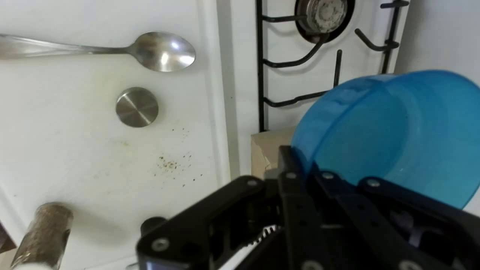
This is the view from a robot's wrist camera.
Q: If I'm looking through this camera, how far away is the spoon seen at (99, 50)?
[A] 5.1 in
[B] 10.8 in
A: [B] 10.8 in
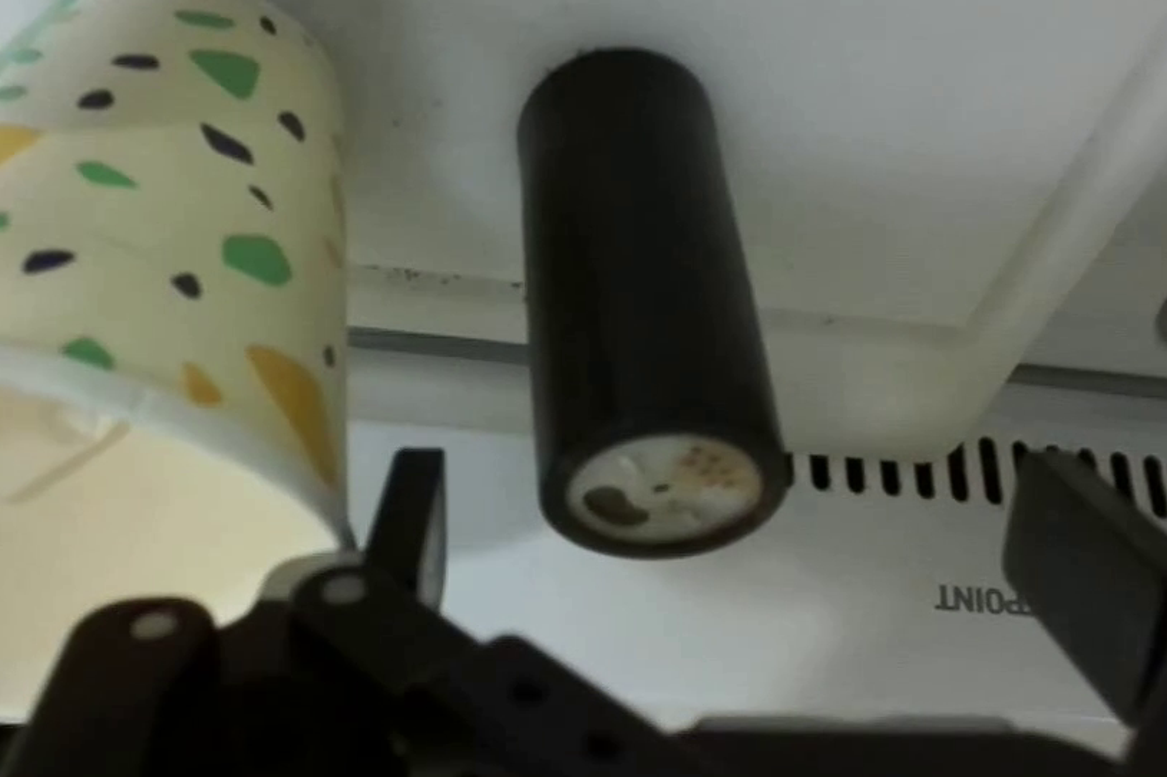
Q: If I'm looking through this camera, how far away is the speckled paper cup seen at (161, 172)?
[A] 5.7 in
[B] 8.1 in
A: [A] 5.7 in
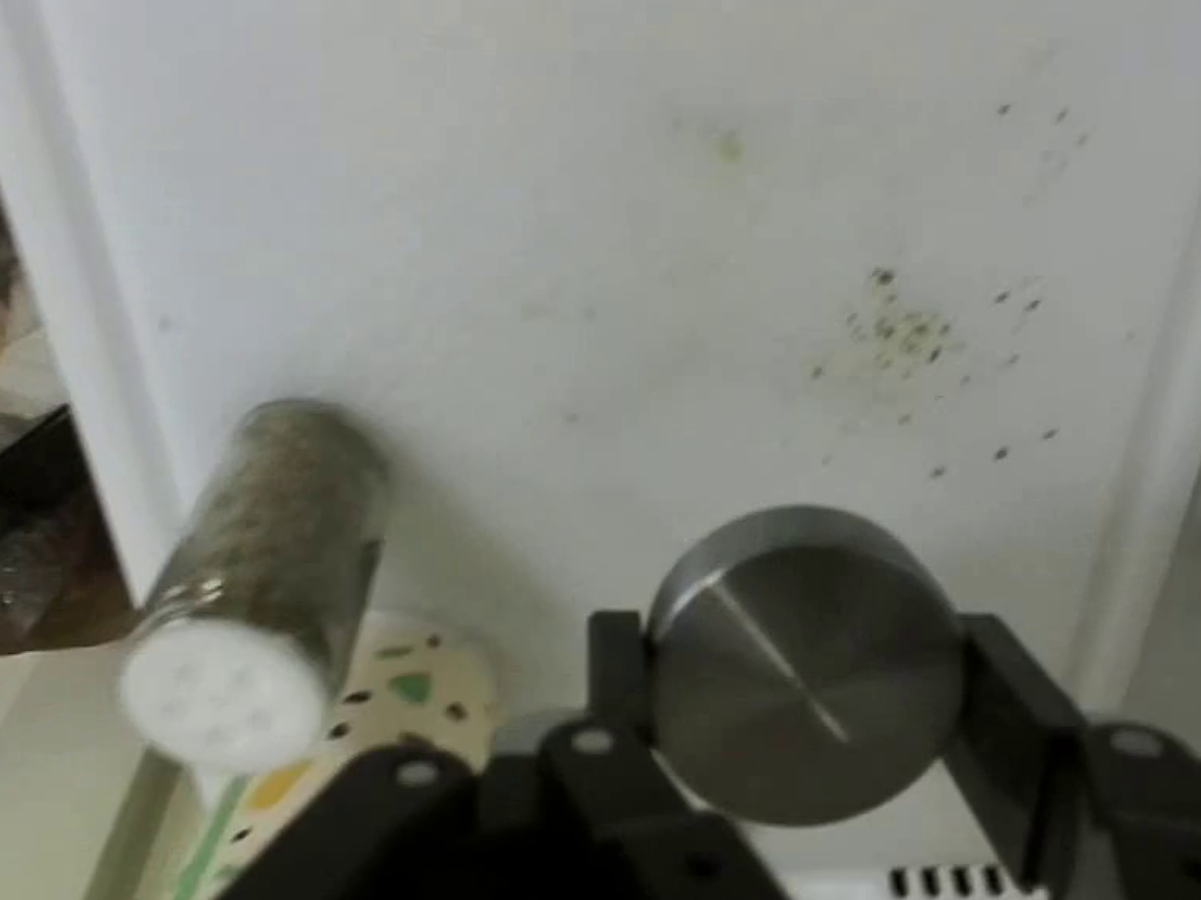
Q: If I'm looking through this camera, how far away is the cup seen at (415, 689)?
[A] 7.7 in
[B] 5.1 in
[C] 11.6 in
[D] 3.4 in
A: [C] 11.6 in
